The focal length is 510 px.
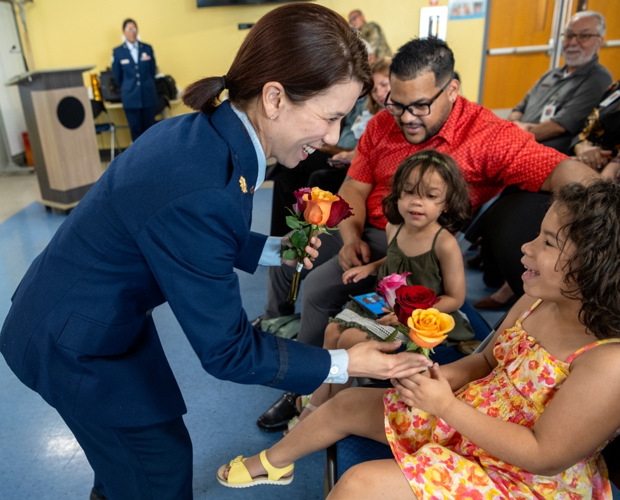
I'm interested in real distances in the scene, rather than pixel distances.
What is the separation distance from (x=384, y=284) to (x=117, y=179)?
66cm

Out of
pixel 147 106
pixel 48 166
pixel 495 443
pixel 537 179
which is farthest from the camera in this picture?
pixel 147 106

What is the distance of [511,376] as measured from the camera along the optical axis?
1.23m

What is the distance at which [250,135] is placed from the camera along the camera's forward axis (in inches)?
43.9

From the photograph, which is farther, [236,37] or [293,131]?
[236,37]

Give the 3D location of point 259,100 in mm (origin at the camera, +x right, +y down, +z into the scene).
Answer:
(-107, -318, 1086)

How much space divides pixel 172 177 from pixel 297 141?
29 cm

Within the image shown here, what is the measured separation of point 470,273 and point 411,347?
2475 millimetres

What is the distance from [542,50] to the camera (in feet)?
24.2

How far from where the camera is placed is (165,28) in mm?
7574

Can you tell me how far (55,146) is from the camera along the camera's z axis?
4882mm

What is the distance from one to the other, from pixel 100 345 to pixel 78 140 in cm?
453

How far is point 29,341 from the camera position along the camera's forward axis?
1.15 m

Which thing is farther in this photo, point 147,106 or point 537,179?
point 147,106

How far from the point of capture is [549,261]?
3.73ft

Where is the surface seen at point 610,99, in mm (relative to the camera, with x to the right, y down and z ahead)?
(1846, -926, 3128)

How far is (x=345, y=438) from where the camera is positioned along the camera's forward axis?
1.43 m

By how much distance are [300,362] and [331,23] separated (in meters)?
0.72

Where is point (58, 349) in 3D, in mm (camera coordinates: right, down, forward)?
(-555, 219, 1123)

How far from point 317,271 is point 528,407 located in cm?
122

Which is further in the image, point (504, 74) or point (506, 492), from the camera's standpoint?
point (504, 74)

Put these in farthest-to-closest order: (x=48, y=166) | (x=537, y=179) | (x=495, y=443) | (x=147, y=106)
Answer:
(x=147, y=106)
(x=48, y=166)
(x=537, y=179)
(x=495, y=443)

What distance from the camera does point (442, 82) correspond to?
6.91ft
